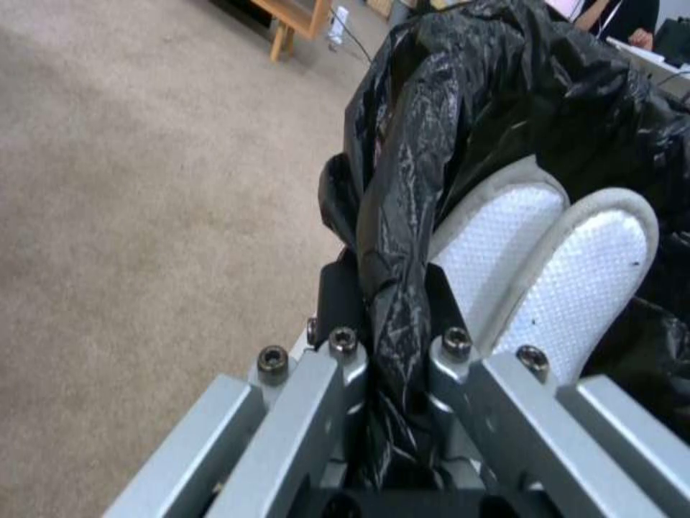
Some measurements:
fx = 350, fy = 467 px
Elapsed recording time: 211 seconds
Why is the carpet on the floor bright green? The carpet isn't green; it is a beige-brown colour.
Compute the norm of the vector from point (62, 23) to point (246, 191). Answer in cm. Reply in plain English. About 69.7 cm.
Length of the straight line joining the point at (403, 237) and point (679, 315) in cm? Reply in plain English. My estimate is 19.1 cm.
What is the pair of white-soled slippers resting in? A black plastic bag
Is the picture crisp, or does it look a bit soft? It looks a bit soft, with fine details slightly blurred.
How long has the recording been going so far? It has been going for 211 seconds.
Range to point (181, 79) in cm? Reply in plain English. It's about 115.0 cm away.
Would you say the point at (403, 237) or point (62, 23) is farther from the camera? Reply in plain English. Point (62, 23) sits farther back.
